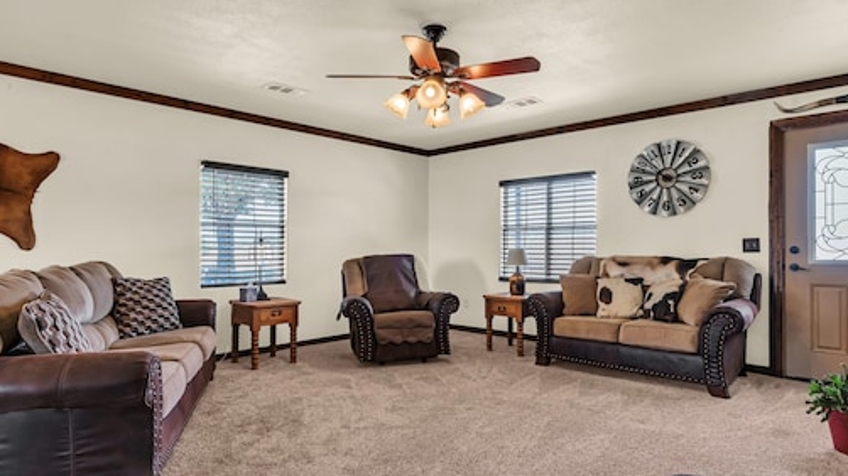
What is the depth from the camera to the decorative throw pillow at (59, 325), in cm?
237.5
